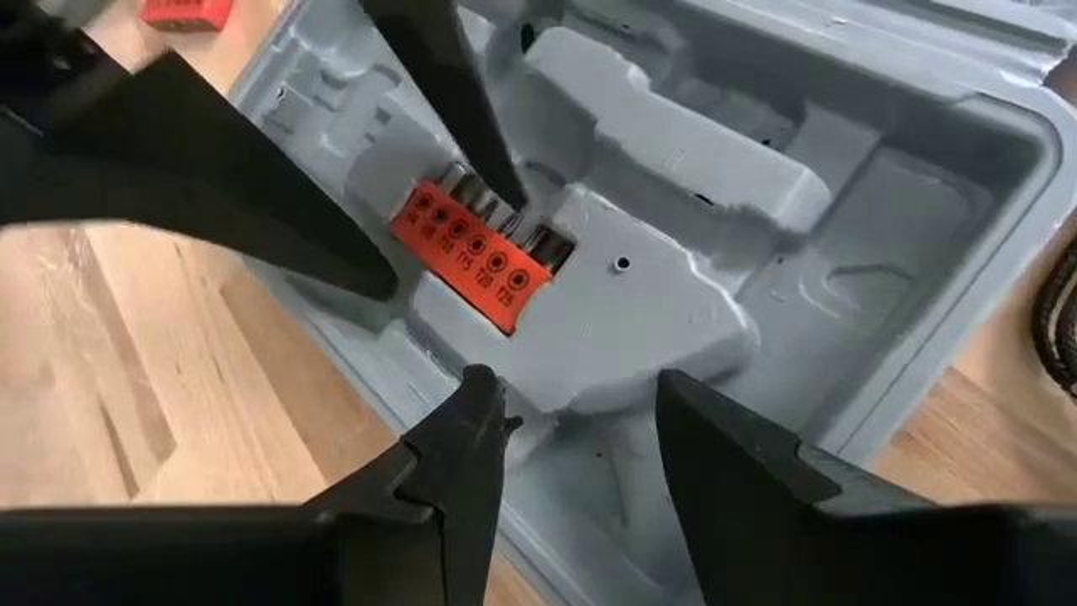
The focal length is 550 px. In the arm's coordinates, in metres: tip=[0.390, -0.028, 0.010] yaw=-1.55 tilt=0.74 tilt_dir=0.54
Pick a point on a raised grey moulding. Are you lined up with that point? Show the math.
Raised grey moulding: at (640, 312)
Where the gripper would land if lowered straight down: (602, 401)
Offset right in the image ≈ 0.009 m
Offset up in the image ≈ 0.019 m
Image right, in the arm's axes = (cos(yaw), sin(yaw)) = (cos(-1.55), sin(-1.55)) = (0.021, -1.000)
Image up, in the arm's axes = (-sin(yaw), cos(yaw)) = (1.000, 0.021)
Move = offset right · image right + offset up · image up = 0.009 · (0.021, -1.000) + 0.019 · (1.000, 0.021) = (0.019, -0.009) m
Target = tip + move = (0.390, -0.028) + (0.019, -0.009) = (0.409, -0.037) m
Length of the move = √(0.019² + (-0.009)²) = 0.021 m
Lined up (within 0.02 m)? 0.021 ≥ 0.02, so no
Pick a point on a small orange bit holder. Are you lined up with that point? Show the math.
Small orange bit holder: at (480, 249)
Where the gripper would land if lowered straight down: (602, 401)
Offset right in the image ≈ -0.029 m
Offset up in the image ≈ 0.039 m
Image right, in the arm's axes = (cos(yaw), sin(yaw)) = (cos(-1.55), sin(-1.55)) = (0.021, -1.000)
Image up, in the arm's axes = (-sin(yaw), cos(yaw)) = (1.000, 0.021)
Move = offset right · image right + offset up · image up = -0.029 · (0.021, -1.000) + 0.039 · (1.000, 0.021) = (0.038, 0.030) m
Target = tip + move = (0.390, -0.028) + (0.038, 0.030) = (0.428, 0.002) m
Length of the move = √(0.038² + 0.030²) = 0.048 m
Lined up (within 0.02 m)? 0.048 ≥ 0.02, so no
